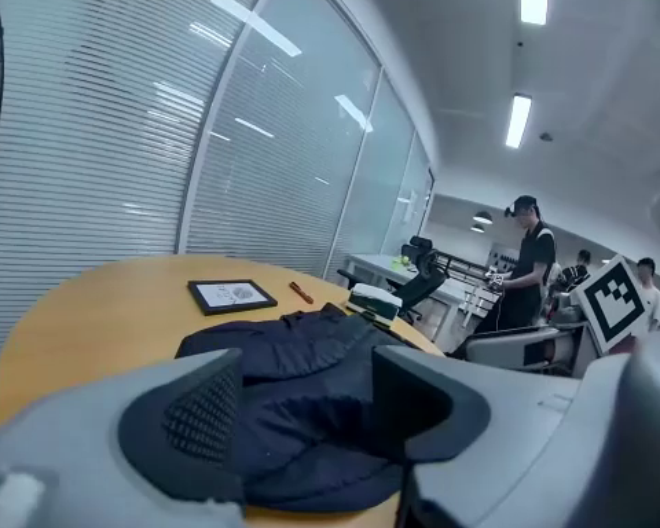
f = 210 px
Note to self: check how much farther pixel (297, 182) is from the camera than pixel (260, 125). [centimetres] 30.9
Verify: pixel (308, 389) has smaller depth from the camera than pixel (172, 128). yes
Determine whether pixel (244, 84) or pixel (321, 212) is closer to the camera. pixel (244, 84)
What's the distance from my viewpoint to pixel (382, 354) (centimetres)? 8.5
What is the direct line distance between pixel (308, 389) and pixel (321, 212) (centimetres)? 119.8
